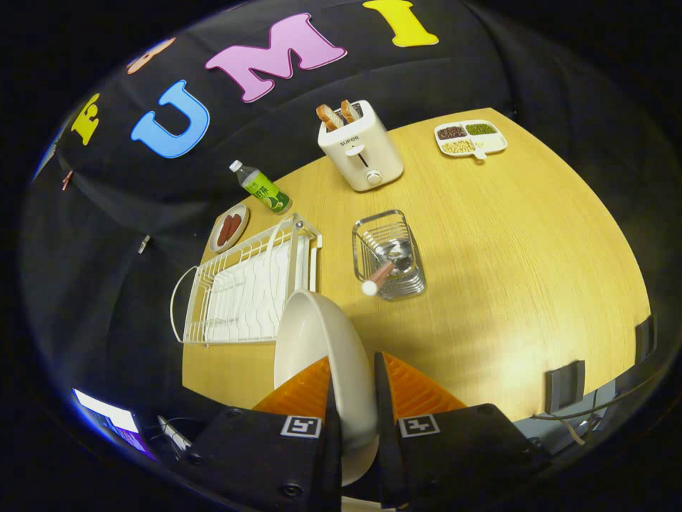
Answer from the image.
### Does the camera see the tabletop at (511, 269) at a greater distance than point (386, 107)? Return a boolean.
false

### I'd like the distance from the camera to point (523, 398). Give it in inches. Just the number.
5.9

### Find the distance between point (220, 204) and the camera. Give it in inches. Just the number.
34.7

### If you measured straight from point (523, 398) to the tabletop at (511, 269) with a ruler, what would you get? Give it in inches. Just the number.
7.8

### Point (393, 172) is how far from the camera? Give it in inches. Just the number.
17.7

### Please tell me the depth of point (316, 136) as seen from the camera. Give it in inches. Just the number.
26.4

